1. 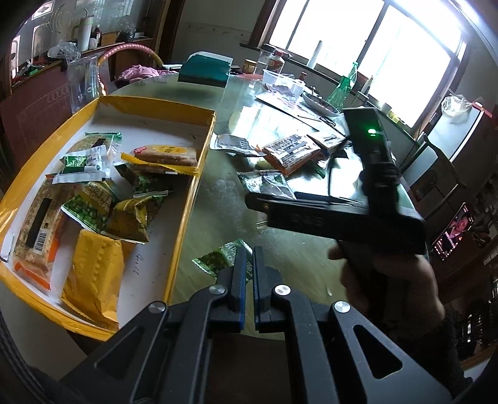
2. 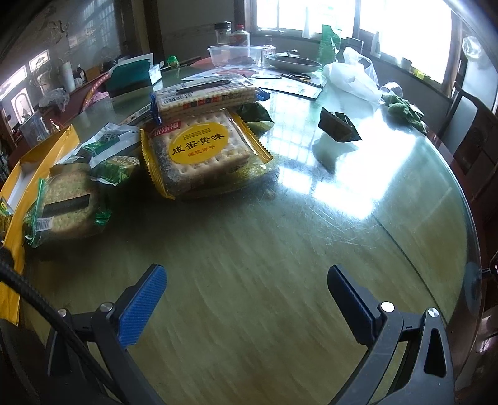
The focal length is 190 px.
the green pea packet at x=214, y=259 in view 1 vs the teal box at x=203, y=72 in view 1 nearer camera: the green pea packet
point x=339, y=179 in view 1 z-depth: 15.3 inches
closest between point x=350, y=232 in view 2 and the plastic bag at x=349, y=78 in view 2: point x=350, y=232 in view 2
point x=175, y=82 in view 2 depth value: 15.3 inches
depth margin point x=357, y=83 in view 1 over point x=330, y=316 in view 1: 44.0 inches
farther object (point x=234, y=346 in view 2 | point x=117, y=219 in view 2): point x=117, y=219 in view 2
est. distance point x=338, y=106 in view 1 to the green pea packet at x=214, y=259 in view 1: 38.3 inches
